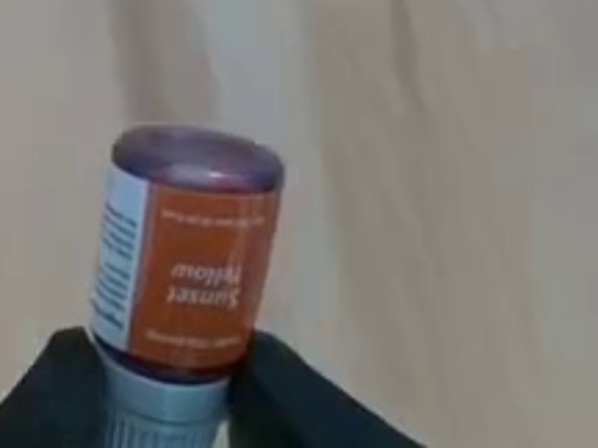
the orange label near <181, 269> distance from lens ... 3.6 in
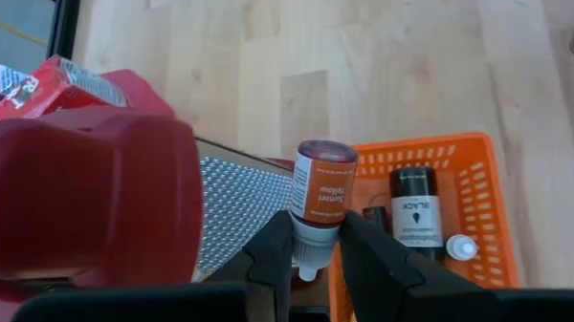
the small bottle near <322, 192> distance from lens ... 3.6 in
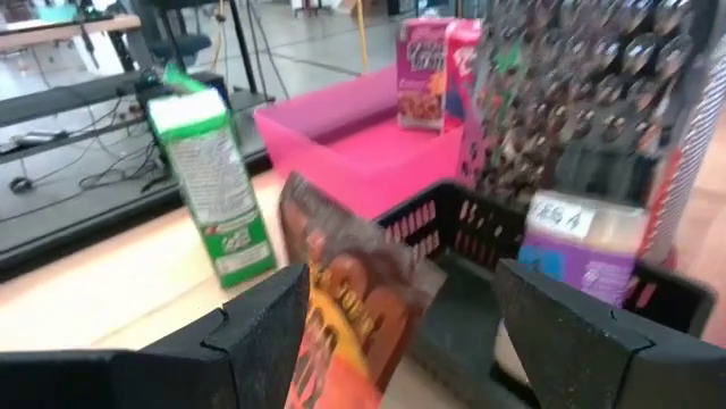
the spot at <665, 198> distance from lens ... 7.2 in
